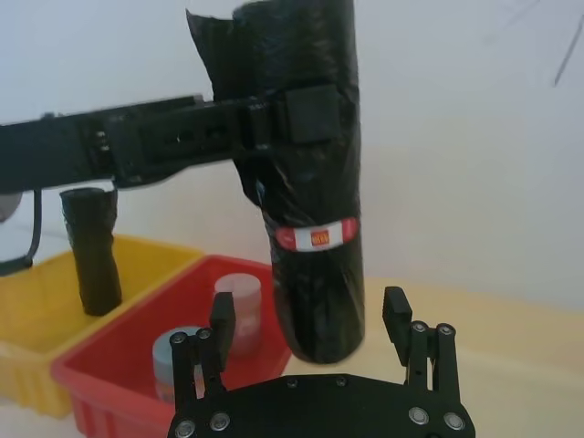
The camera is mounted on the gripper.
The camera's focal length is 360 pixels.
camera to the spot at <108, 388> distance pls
~268 millimetres.

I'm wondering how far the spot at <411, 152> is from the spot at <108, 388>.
~364 millimetres.

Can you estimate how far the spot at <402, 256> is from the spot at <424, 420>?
~360 millimetres.

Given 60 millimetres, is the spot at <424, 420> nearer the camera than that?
No.

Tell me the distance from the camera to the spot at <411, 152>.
~401 millimetres.

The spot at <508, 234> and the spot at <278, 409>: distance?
~377 millimetres.

